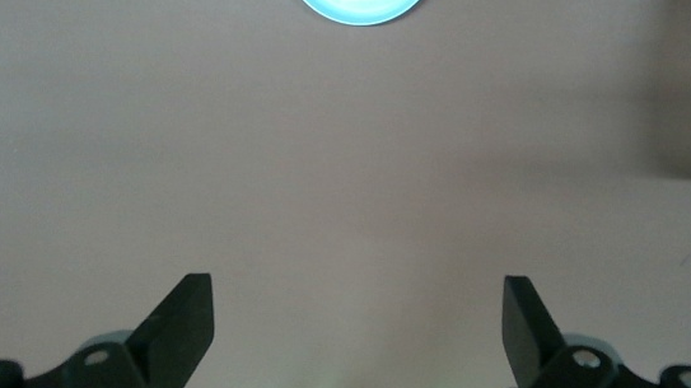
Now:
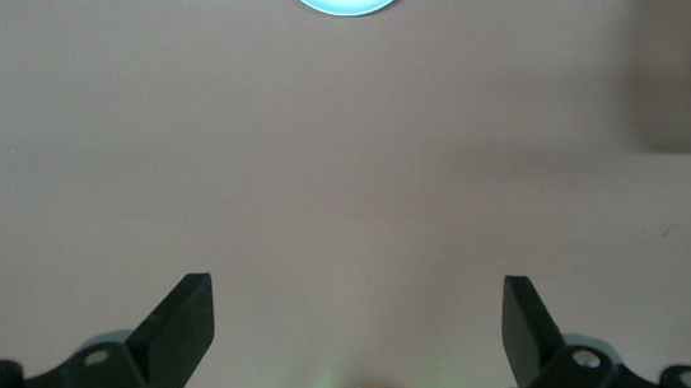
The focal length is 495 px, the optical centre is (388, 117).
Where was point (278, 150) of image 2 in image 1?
[283, 160]
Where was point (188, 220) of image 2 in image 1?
[190, 227]
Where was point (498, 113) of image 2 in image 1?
[511, 131]
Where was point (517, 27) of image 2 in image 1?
[534, 42]
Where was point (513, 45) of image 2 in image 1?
[529, 61]
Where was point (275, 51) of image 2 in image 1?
[284, 59]
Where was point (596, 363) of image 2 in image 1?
on the gripper
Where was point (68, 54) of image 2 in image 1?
[74, 54]
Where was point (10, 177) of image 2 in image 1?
[13, 176]
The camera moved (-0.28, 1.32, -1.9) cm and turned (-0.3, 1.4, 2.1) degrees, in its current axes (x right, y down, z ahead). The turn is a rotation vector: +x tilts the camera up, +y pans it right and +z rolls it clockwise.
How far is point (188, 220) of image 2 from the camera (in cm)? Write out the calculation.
Match in image 1: (190, 227)
Lens distortion: small
Corrected for the turn = (190, 227) rotated by (0.3, -1.4, -2.1) degrees = (180, 233)
Shift in y = 233 − 220 = 13 px
Pixels from centre = 233 − 117 = 116 px
Depth = (focal length × move down − pixels from centre × move ahead) / shift = (495 × 1.32 − 116 × (-1.9)) / 13 = (653.4 − (-220.4)) / 13 = 873.8 / 13 = 67.2 cm
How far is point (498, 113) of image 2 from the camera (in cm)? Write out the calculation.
Match in image 1: (511, 131)
Lens distortion: small
Corrected for the turn = (511, 131) rotated by (0.3, -1.4, -2.1) degrees = (499, 124)
Shift in y = 124 − 113 = 11 px
Pixels from centre = 124 − 117 = 7 px
Depth = (focal length × move down − pixels from centre × move ahead) / shift = (495 × 1.32 − 7 × (-1.9)) / 11 = (653.4 − (-13.3)) / 11 = 666.7 / 11 = 60.6 cm
